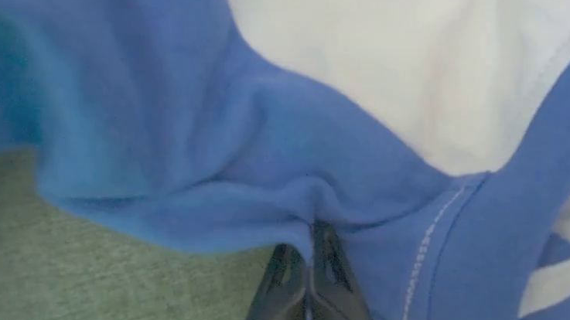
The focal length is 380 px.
the point at 190,292 distance to camera - 9.4 cm
the point at 155,218 distance to camera - 8.7 cm
the point at 216,181 distance to camera - 9.0 cm
the point at 402,197 distance to camera - 9.5 cm
the point at 168,300 distance to camera - 9.3 cm
